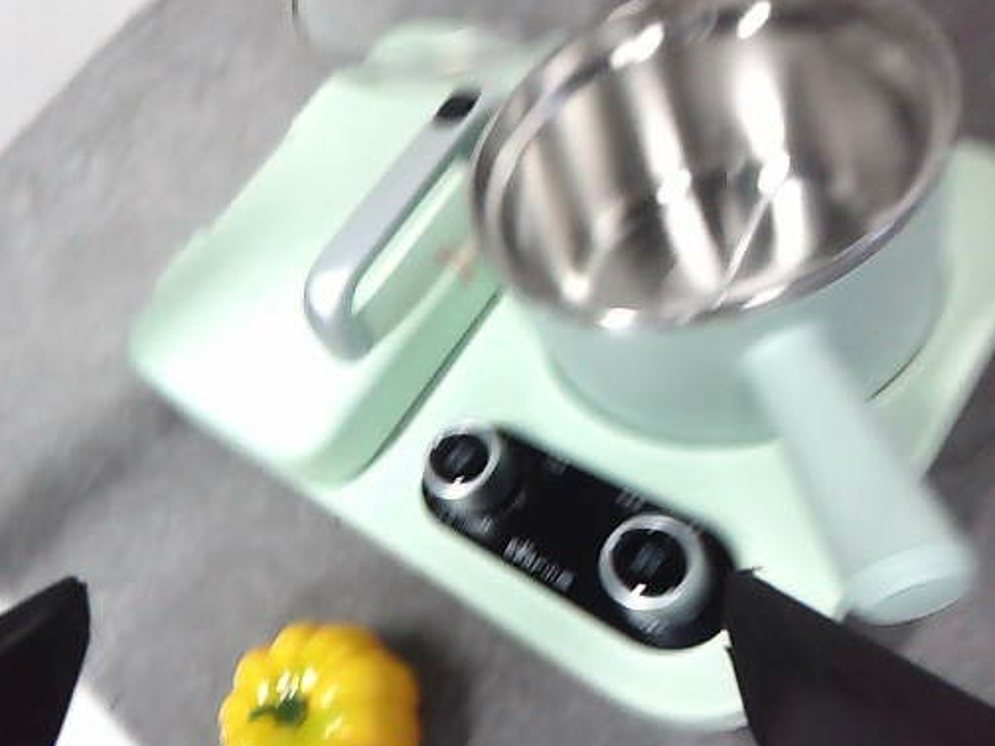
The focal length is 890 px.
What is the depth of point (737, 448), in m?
0.324
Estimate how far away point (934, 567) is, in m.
0.220
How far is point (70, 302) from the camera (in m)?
0.661
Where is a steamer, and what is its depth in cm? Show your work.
Location: (725, 156)
Opposite edges: (523, 305), (941, 295)
Span in the image = sqrt((941 - 523)^2 + (305 - 295)^2) = 418 px
Physical span ≈ 14.2 cm
Depth = focal length * physical span / span in the image = 890 * 14.2 / 418 = 30.2 cm
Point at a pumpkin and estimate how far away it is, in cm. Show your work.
Location: (320, 729)
Opposite edges: (219, 726), (418, 734)
Span in the image = sqrt((418 - 219)^2 + (734 - 726)^2) = 199 px
Physical span ≈ 8.1 cm
Depth = focal length * physical span / span in the image = 890 * 8.1 / 199 = 36.2 cm
